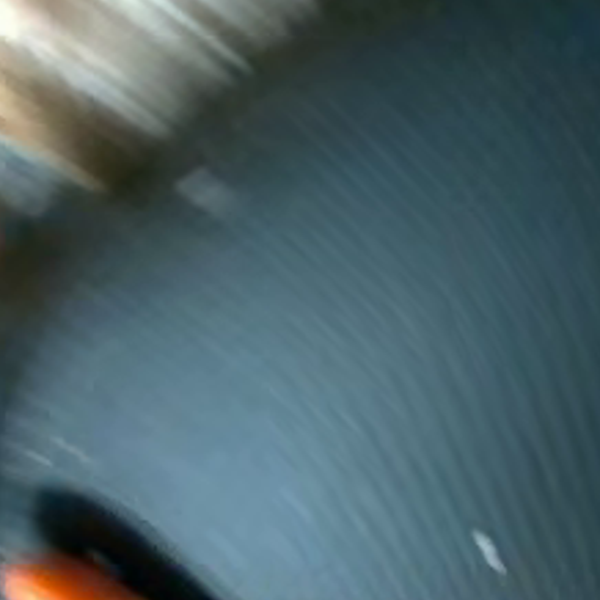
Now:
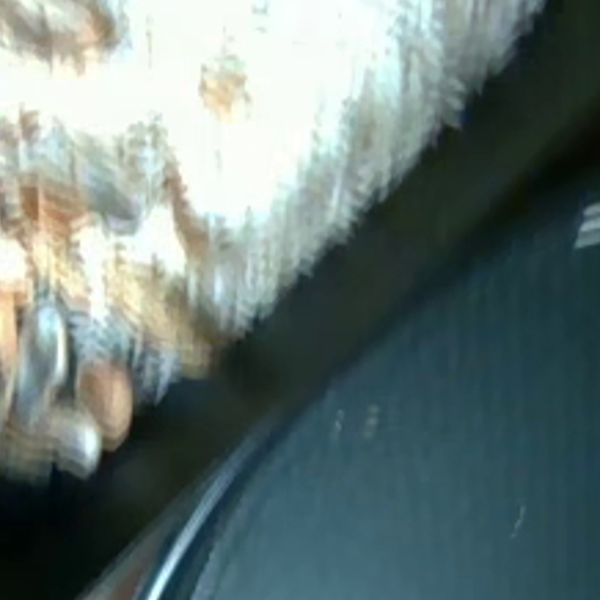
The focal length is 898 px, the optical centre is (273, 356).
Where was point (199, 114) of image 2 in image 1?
out of view
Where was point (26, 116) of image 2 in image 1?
out of view
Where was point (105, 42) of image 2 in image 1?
out of view
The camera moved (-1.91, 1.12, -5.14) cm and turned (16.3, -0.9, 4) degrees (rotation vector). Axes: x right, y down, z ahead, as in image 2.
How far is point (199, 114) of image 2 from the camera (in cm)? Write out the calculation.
Match in image 1: out of view, so can't triangulate
Depth by eye ≈ 17.1 cm
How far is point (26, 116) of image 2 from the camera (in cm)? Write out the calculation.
Match in image 1: out of view, so can't triangulate
Depth by eye ≈ 17.6 cm
